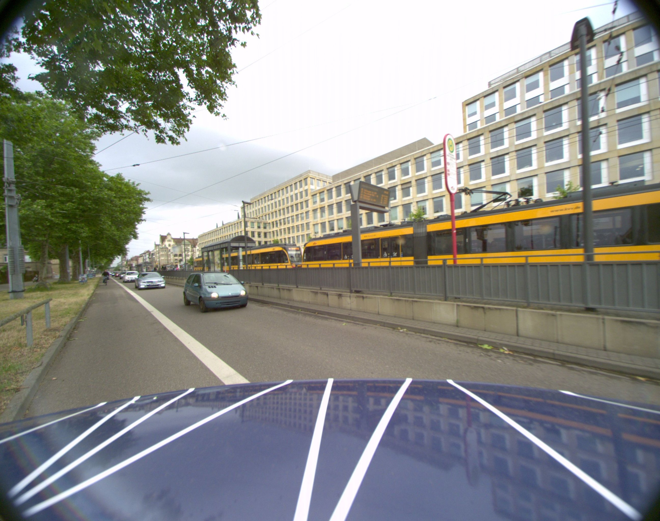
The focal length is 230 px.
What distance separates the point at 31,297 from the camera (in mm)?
15264

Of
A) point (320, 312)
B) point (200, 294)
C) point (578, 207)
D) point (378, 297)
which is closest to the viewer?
point (378, 297)

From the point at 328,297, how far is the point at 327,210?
49452 millimetres

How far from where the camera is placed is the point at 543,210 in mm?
9730

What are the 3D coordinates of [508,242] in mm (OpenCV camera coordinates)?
(8106, -937, 10619)

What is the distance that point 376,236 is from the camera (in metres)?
15.8

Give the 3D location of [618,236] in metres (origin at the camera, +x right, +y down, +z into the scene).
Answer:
(10.27, -0.93, 8.29)

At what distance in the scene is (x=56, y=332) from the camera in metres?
6.13

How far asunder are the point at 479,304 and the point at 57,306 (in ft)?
55.7

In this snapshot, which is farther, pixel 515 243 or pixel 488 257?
pixel 488 257

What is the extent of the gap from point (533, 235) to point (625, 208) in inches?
101

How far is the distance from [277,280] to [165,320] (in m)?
4.18

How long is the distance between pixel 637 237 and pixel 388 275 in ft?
30.5

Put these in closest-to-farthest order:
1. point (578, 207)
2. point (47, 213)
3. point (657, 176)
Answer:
point (578, 207), point (47, 213), point (657, 176)

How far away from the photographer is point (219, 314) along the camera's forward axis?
8.37 m

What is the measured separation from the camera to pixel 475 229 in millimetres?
11553

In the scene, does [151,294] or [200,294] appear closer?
[200,294]

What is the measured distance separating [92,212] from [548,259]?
108 ft

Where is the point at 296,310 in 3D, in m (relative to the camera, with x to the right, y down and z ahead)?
(-1.26, 1.71, 8.28)

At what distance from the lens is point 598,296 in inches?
139

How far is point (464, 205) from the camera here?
34.7 metres

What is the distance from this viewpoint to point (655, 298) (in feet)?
10.3

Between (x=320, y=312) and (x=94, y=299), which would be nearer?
(x=320, y=312)
